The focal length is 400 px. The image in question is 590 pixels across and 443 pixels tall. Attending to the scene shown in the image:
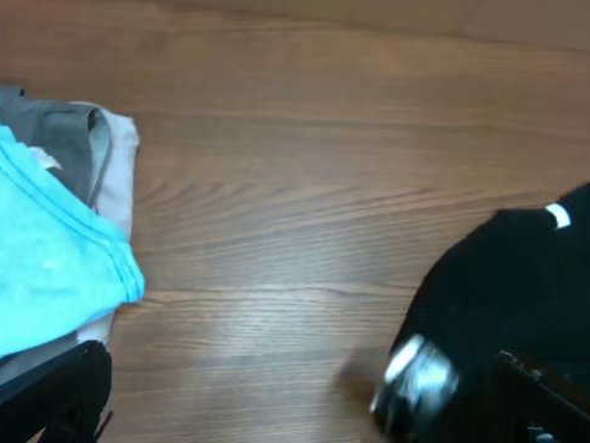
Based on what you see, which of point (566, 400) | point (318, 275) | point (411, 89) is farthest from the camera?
point (411, 89)

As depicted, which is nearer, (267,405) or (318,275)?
(267,405)

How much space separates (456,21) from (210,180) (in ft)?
1.41

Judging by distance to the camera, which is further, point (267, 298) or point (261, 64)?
point (261, 64)

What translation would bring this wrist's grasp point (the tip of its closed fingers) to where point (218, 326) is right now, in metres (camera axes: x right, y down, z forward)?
(-0.081, 0.076, 0.323)

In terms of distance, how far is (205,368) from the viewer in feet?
1.32

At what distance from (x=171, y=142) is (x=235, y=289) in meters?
0.19

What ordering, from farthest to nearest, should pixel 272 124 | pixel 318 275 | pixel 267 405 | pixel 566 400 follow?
1. pixel 272 124
2. pixel 318 275
3. pixel 267 405
4. pixel 566 400

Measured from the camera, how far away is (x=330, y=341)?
436mm

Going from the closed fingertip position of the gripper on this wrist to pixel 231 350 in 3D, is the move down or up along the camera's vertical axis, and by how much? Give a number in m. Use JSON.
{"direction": "down", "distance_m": 0.099}

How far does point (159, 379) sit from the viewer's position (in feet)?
1.29

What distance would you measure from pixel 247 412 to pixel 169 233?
20.3 cm

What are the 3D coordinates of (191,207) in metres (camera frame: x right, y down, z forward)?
(-0.116, -0.016, 0.449)

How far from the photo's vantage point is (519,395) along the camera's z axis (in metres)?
0.08

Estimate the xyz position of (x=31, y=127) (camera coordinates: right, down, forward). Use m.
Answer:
(-0.235, -0.084, 0.358)

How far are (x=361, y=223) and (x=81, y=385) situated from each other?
421 mm

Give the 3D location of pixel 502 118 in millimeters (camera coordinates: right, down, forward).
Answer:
(305, -151, 580)

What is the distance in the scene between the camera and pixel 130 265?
1.052 feet

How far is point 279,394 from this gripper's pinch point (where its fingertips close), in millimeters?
347

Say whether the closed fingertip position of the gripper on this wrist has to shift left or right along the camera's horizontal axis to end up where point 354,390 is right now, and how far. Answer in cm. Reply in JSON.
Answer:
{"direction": "right", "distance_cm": 6.3}

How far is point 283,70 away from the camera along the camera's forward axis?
1.729ft

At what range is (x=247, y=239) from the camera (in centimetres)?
45.1

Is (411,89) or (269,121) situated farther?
(411,89)

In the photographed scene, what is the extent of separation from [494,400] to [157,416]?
0.37 meters

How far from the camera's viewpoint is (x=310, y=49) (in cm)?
54.6

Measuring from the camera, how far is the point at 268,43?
1.755 feet

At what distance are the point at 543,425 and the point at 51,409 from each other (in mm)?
94
